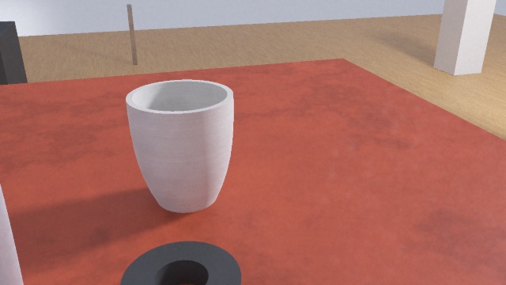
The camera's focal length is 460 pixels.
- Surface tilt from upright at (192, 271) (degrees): 0
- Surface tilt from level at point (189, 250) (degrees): 0
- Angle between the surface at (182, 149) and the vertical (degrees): 4
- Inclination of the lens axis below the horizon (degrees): 24
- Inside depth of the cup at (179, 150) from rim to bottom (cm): 8.9
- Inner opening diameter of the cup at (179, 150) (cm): 7.3
